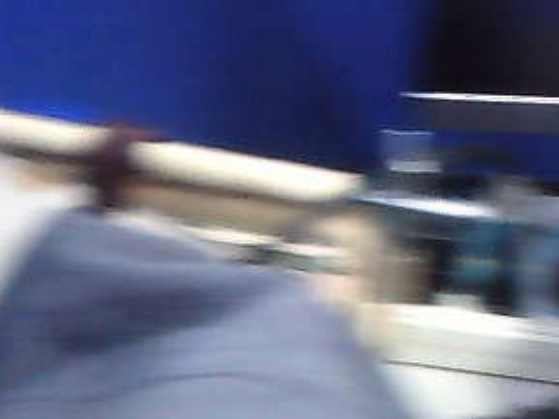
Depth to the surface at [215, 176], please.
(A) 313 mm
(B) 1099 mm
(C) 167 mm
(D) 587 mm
(A) 313 mm
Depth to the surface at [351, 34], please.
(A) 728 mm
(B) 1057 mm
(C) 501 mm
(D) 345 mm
(C) 501 mm
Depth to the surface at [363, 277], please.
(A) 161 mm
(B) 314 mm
(B) 314 mm
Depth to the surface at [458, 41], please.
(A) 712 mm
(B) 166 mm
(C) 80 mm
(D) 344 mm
(D) 344 mm
